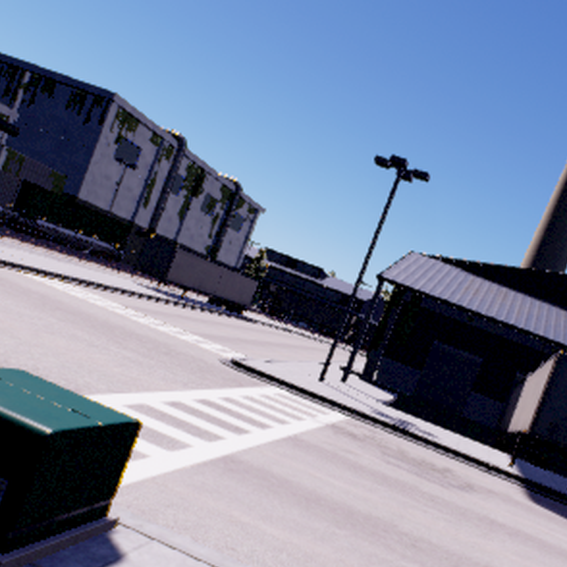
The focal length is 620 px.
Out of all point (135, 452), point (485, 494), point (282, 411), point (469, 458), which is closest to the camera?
point (135, 452)

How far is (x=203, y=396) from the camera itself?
15.6 metres

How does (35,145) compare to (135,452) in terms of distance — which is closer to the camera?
(135,452)

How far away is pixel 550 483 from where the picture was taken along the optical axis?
20072 mm

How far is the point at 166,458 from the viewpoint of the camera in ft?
31.9

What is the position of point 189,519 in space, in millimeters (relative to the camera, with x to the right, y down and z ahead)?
(-1102, 2925, 7566)

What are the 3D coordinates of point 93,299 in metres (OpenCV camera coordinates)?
(-7.89, 0.98, 28.83)

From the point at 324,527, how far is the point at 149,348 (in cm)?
1270

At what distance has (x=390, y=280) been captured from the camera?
96.1ft

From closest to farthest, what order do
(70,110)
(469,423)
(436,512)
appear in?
(436,512) → (469,423) → (70,110)

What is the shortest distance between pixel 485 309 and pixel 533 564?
1925 centimetres

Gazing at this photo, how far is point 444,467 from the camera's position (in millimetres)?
17304

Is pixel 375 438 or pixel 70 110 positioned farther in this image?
pixel 70 110

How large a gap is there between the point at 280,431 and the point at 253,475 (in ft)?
14.3

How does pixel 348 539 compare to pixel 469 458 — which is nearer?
pixel 348 539

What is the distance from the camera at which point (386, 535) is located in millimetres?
9306

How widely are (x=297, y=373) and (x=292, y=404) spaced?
7146 mm

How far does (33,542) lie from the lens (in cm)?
514

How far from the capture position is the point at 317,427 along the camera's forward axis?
16.8 meters

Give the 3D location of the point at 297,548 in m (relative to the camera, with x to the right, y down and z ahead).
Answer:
(0.20, 3.43, 7.66)

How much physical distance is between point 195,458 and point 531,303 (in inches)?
1008

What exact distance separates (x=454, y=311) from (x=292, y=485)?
25554mm

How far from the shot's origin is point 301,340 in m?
60.8
